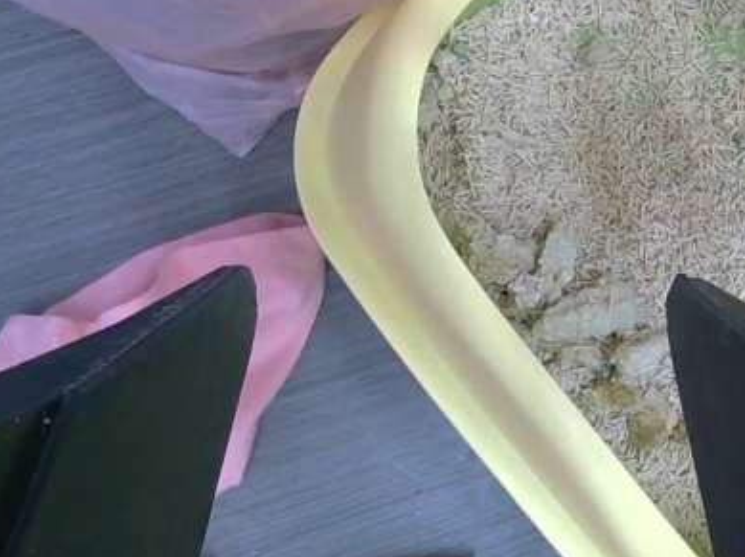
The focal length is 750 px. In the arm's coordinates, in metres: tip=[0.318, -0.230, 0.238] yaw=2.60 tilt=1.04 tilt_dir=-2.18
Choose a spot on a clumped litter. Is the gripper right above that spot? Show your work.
Clumped litter: pixel (623, 121)
Where the gripper would land: (430, 296)
Error right in the picture ≈ 0.102 m
Error up in the picture ≈ 0.090 m
Picture right, in the arm's axes = (cos(yaw), sin(yaw)) = (cos(2.60), sin(2.60)) = (-0.857, 0.516)
Picture up, in the arm's axes = (-sin(yaw), cos(yaw)) = (-0.516, -0.857)
Move = error right * picture right + error up * picture up = 0.102 * (-0.857, 0.516) + 0.090 * (-0.516, -0.857) = (-0.134, -0.024) m
New position = tip + move = (0.318, -0.230) + (-0.134, -0.024) = (0.184, -0.254) m
Length of the move = sqrt((-0.134)^2 + (-0.024)^2) = 0.136 m
Lined up (within 0.02 m)? 0.136 >= 0.02, so no
